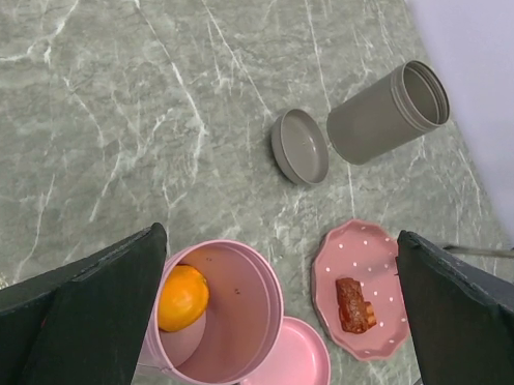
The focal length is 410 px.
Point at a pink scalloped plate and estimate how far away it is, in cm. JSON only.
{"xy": [358, 249], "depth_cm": 60.1}
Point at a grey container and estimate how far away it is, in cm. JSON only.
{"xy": [402, 107], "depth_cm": 54.1}
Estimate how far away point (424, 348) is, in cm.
11.7
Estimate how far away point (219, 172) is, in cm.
51.0
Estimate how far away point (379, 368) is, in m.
0.572
